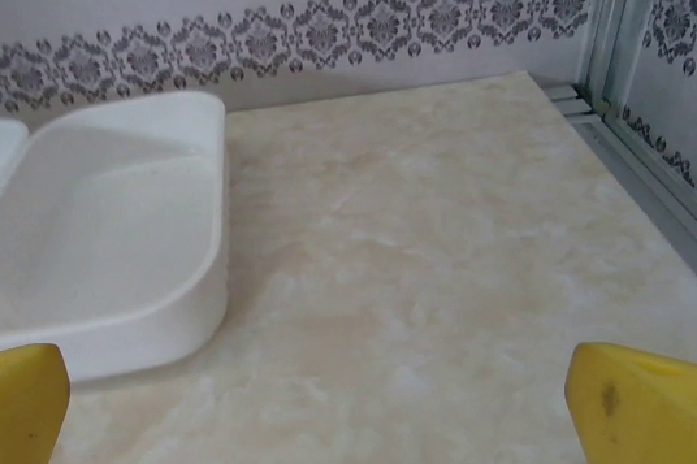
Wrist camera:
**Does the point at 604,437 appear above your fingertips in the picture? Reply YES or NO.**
NO

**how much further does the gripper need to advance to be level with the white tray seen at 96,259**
24.8 centimeters

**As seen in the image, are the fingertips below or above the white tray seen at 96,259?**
below

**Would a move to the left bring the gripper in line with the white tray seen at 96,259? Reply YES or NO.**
YES

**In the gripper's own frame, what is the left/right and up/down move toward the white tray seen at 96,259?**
16.3 centimeters to the left, 14.9 centimeters down

